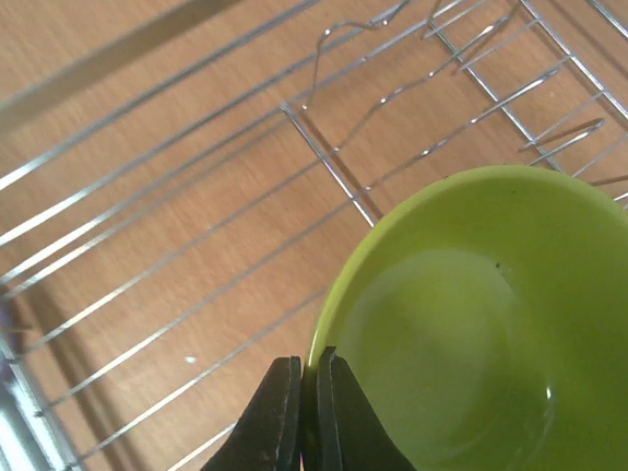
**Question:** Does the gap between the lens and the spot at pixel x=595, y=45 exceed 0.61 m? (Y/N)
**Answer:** N

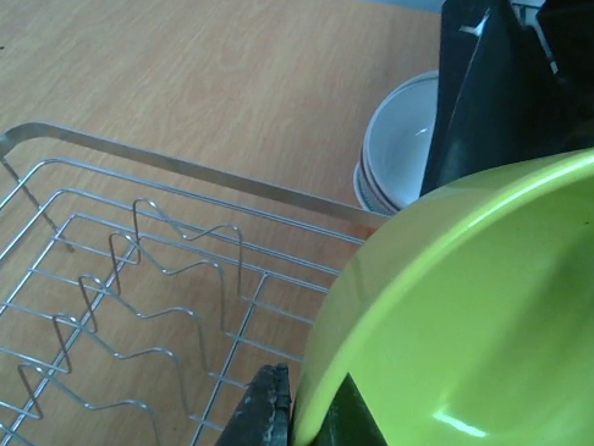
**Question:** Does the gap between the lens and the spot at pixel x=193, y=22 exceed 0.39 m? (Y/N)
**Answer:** Y

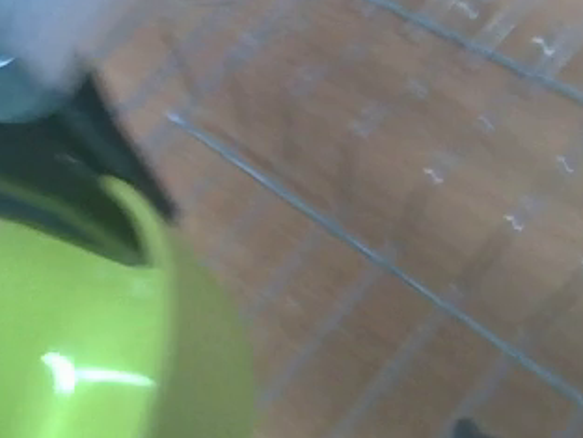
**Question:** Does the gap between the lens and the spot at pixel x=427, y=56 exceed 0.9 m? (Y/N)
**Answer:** N

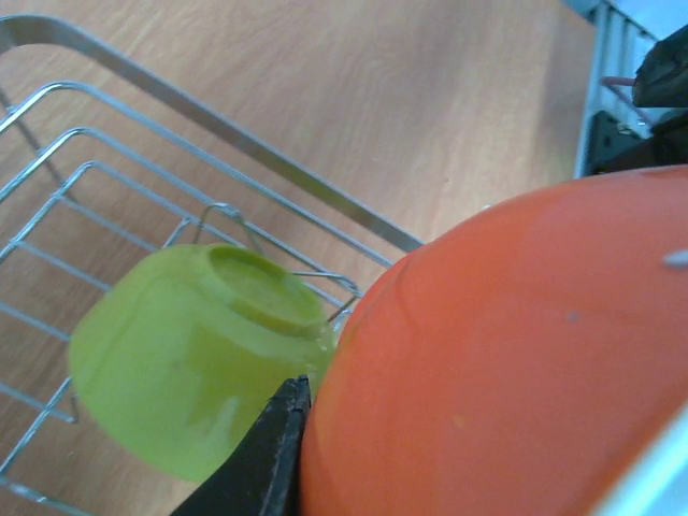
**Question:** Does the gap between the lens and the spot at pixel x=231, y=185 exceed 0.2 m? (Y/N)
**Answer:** Y

